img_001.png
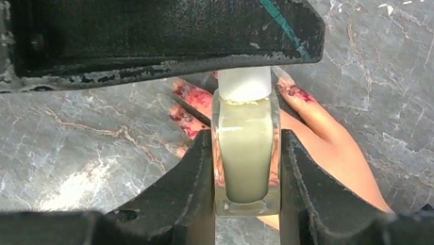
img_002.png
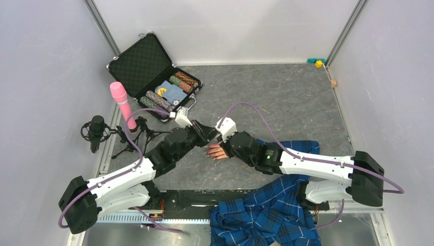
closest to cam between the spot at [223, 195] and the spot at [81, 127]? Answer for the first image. The spot at [223, 195].
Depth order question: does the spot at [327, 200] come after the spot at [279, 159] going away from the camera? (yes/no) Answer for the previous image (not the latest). No.
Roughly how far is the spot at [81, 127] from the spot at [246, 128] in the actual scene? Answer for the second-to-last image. 22.1 cm.
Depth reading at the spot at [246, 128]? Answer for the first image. 11.4 cm.
